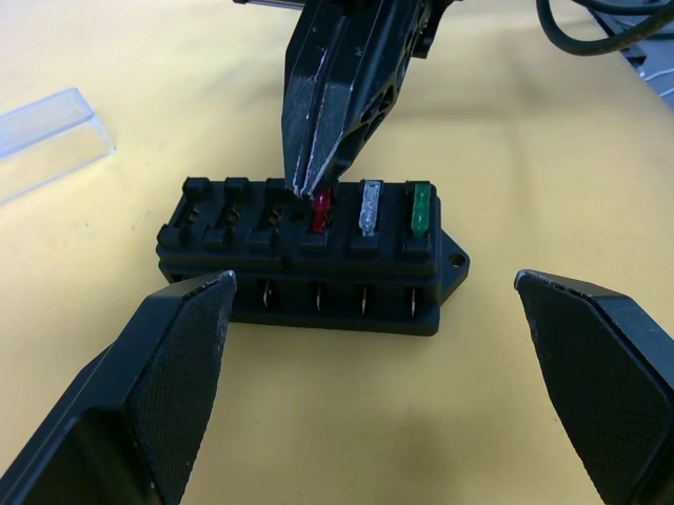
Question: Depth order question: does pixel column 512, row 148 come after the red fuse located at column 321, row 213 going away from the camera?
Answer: yep

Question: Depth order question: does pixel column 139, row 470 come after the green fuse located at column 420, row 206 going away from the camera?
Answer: nope

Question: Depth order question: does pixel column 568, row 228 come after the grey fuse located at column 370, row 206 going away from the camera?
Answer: yep

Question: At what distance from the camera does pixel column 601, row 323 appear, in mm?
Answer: 70

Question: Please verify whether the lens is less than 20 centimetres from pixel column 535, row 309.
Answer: yep

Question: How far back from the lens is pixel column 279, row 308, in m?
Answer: 0.144

